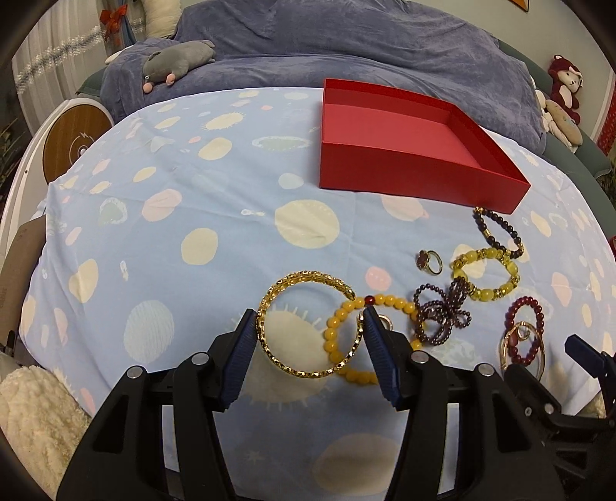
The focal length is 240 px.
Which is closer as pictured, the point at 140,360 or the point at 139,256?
the point at 140,360

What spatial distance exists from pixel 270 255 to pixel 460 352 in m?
0.155

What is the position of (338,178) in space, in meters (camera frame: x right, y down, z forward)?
(0.027, -0.064, 0.202)

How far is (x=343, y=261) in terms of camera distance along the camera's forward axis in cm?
17.0

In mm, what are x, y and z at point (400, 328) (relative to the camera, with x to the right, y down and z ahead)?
(60, 51, 141)

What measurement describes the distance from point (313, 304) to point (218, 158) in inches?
7.91

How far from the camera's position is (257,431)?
102mm

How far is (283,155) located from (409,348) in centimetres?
23.0

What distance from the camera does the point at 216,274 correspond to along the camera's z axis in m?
0.161

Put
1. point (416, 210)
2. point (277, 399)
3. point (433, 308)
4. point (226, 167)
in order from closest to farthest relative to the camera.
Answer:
point (277, 399) → point (433, 308) → point (416, 210) → point (226, 167)

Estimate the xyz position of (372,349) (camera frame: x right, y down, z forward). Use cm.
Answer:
(2.9, 4.5, 9.8)

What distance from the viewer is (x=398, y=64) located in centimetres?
86.2

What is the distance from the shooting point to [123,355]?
118 mm

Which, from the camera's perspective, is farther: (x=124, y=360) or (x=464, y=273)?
(x=464, y=273)

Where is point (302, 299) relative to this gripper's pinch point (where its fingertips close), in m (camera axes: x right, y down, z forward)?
(-0.004, -0.003, 0.022)

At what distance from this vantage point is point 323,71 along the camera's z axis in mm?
715

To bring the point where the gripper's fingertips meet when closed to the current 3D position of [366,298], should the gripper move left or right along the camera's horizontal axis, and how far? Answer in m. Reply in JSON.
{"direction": "right", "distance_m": 0.038}

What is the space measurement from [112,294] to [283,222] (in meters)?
0.162

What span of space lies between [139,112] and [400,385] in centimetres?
70.1

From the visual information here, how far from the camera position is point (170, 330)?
134 mm

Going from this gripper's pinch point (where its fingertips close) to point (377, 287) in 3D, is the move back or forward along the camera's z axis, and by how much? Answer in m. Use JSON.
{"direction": "forward", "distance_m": 0.027}

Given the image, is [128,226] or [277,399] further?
[128,226]

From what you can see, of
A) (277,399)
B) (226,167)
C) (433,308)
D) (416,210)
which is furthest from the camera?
(226,167)

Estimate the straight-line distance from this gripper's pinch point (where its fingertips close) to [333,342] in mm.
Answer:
25

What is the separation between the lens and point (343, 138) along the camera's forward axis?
0.274 meters

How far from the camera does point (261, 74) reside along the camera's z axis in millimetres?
720

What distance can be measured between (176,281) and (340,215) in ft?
0.463
